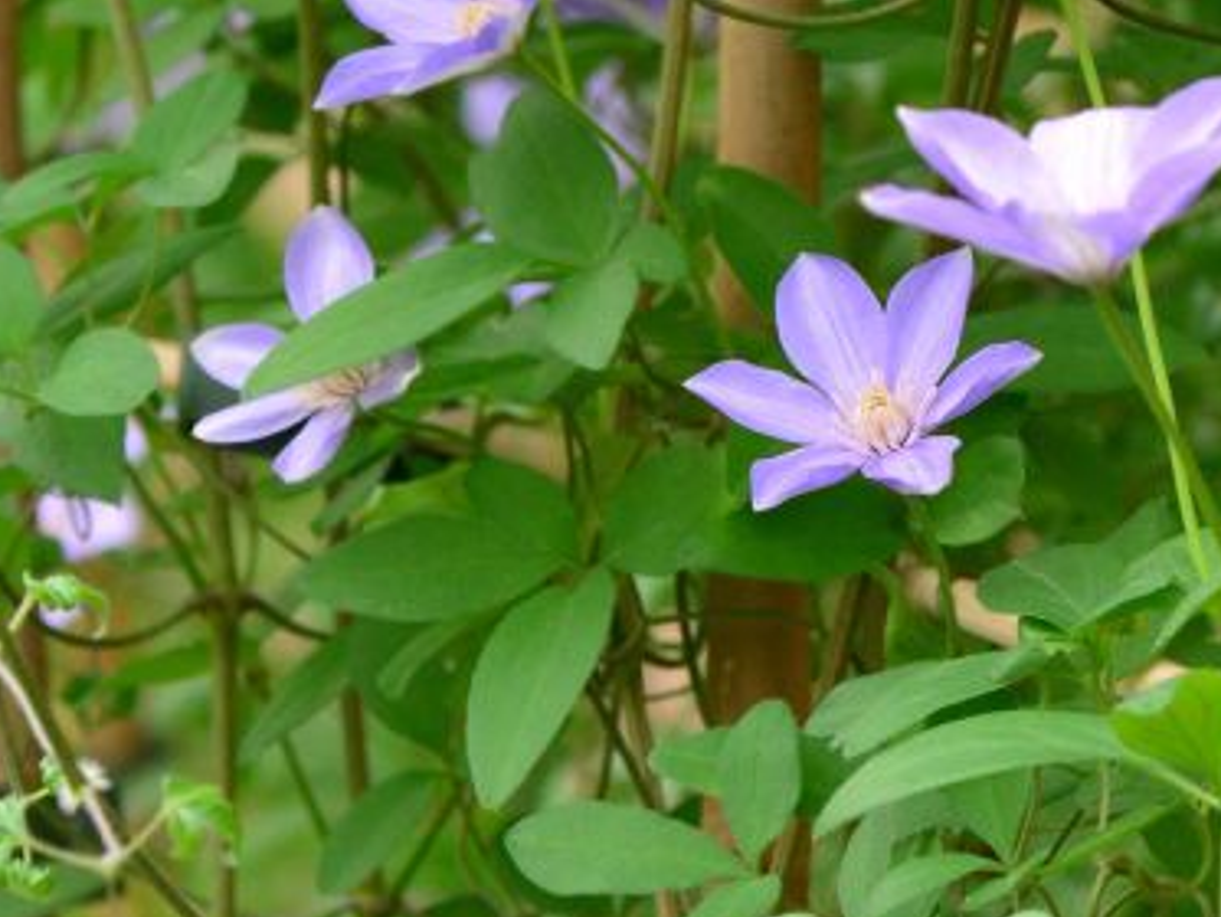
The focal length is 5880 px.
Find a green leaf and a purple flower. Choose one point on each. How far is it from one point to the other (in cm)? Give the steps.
Green leaf: at (977, 758), depth ≈ 84.9 cm
Purple flower: at (1075, 175), depth ≈ 84.8 cm
Offset in the image plane ≈ 8.5 cm
Depth offset = 84.9 - 84.8 = 0.1 cm
Total distance = sqrt(offset in the image plane^2 + depth offset^2) = sqrt(8.5^2 + 0.1^2) = 8.5 cm
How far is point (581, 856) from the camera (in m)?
0.966
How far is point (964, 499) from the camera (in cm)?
97.3
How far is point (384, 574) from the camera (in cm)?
101.2
